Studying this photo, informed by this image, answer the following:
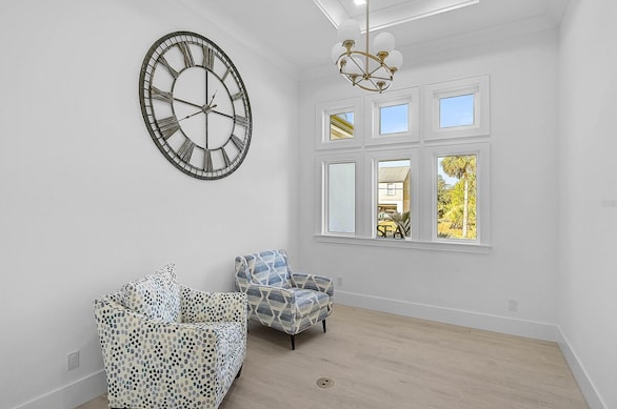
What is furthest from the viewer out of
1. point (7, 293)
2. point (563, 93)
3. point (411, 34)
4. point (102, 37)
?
point (411, 34)

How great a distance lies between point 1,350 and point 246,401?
1491 mm

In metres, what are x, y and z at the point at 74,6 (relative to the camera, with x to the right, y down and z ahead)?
(-1.58, -1.34, 2.25)

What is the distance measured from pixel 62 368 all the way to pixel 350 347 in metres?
2.26

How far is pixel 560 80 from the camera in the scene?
329 cm

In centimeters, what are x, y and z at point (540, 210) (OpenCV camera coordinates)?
(234, 6, 347)

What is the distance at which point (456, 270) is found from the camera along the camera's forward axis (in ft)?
12.7

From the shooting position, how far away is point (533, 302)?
3.50 meters

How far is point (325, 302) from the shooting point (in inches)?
137

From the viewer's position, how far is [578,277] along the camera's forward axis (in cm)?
268

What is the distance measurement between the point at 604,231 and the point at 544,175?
152cm

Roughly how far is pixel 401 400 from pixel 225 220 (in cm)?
226

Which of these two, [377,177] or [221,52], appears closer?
[221,52]

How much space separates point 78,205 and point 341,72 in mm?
2057

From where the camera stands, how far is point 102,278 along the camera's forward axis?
241cm

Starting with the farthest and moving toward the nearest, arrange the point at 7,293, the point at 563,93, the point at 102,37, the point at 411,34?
the point at 411,34
the point at 563,93
the point at 102,37
the point at 7,293

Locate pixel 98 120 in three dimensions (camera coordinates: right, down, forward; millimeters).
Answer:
(-1505, -603, 2395)

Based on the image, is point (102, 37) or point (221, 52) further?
point (221, 52)

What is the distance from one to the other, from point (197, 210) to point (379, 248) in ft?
7.52

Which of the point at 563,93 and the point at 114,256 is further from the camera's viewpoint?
the point at 563,93

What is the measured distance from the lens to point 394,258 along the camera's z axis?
4.20 metres

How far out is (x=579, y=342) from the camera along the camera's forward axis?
8.64ft

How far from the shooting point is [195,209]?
318 centimetres
